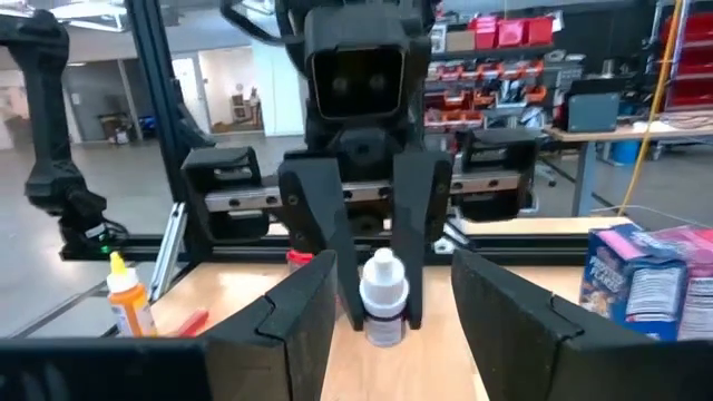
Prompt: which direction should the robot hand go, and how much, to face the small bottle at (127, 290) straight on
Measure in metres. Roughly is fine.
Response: 0.26 m to the left, 0.17 m down.

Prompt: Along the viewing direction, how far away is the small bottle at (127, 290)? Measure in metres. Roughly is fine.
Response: 0.38 m.

